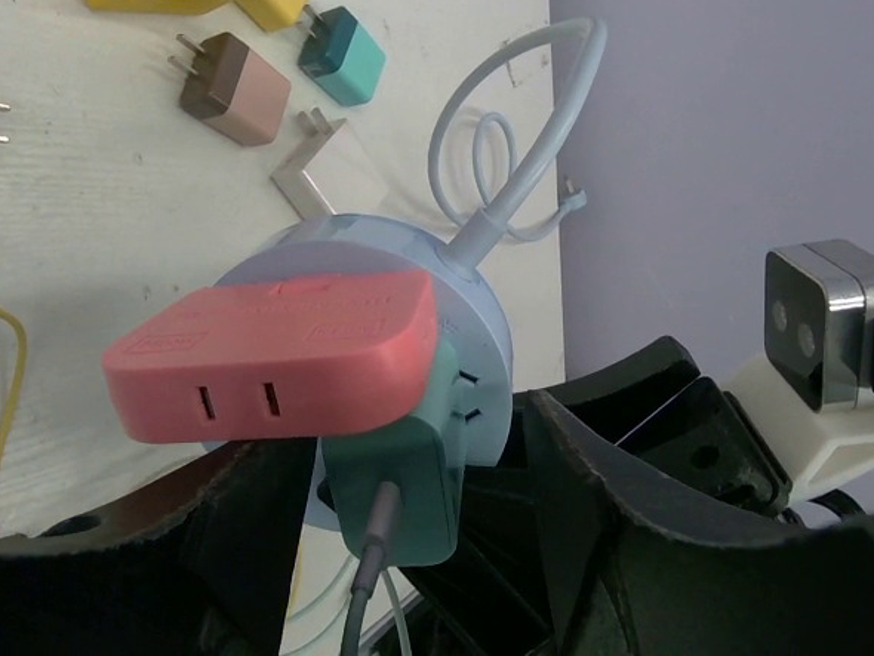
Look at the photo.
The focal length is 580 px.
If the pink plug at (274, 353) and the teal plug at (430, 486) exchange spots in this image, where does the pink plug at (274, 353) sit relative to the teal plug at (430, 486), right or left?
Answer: Right.
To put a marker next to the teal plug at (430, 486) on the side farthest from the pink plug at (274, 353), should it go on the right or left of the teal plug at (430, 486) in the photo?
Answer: Right.
